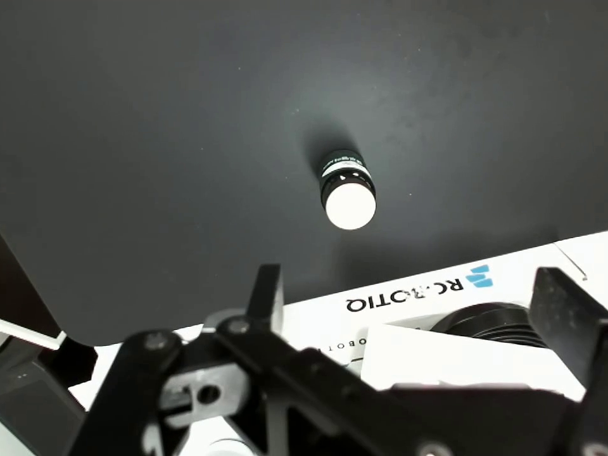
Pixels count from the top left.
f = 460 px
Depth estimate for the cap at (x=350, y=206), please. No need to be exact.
50 cm.

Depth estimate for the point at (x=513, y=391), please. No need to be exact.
9 cm.

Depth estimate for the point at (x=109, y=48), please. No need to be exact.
54 cm.

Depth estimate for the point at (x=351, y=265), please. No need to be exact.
67 cm.

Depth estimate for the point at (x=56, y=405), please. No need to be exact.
115 cm.

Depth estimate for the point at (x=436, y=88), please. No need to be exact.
56 cm.

